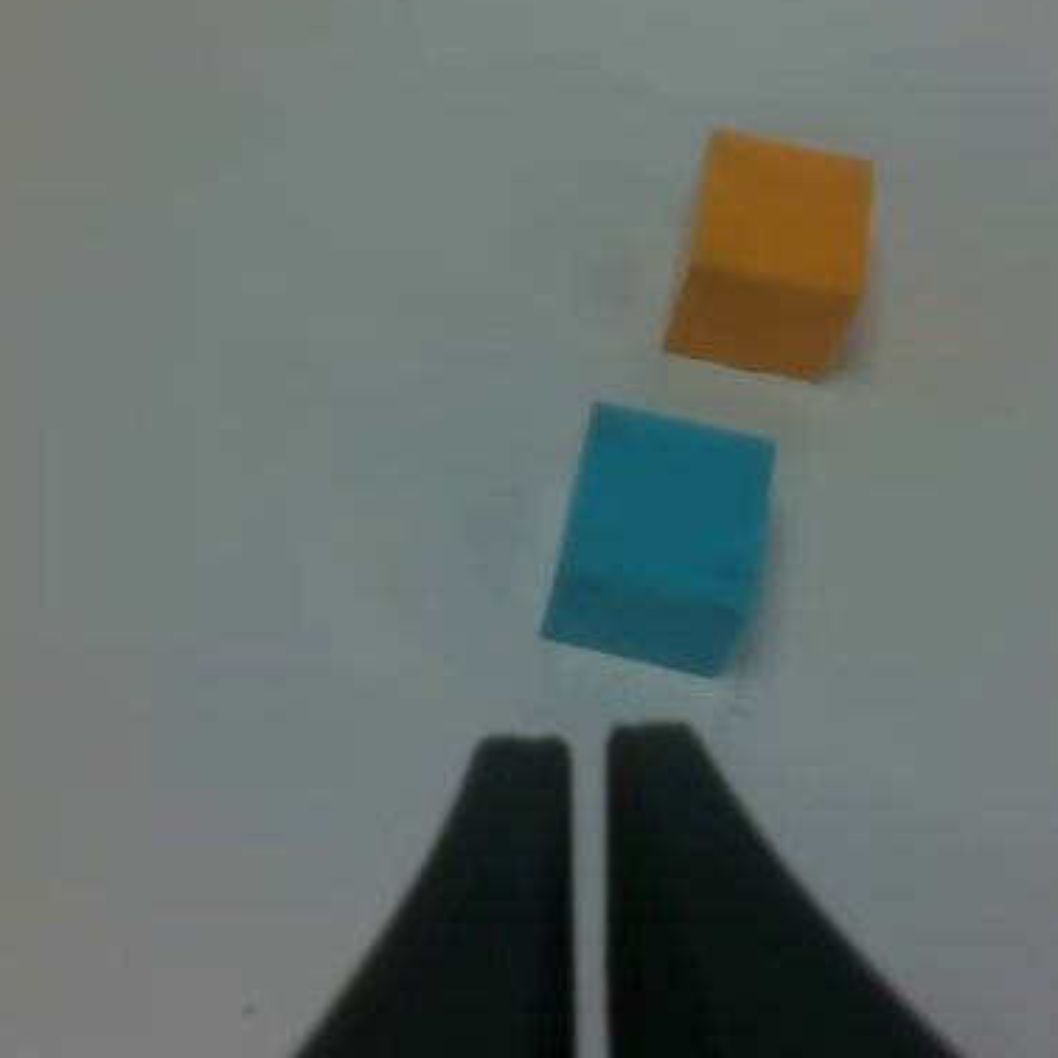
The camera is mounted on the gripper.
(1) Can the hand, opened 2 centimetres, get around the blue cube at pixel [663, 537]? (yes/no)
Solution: no
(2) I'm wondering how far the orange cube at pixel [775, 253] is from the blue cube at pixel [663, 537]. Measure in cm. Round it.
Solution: 8 centimetres
